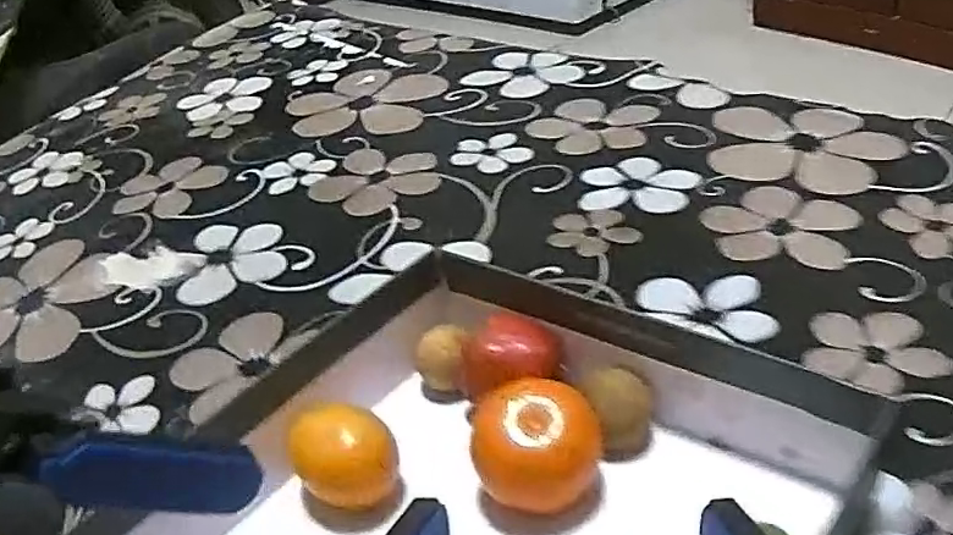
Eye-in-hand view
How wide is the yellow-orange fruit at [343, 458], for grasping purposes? ~0.033 m
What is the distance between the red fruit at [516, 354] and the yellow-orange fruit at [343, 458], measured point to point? ~0.065 m
